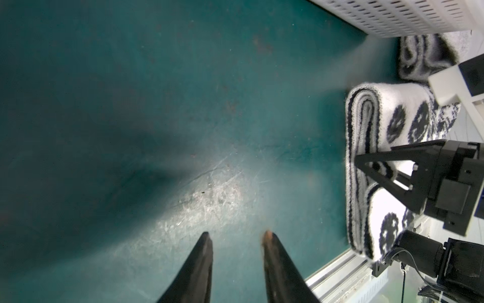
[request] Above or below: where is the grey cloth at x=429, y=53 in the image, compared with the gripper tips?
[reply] above
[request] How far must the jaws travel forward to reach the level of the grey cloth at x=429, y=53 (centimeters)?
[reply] ~25.1 centimeters
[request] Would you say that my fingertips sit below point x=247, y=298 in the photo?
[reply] no
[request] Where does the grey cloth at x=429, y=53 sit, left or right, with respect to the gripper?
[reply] right
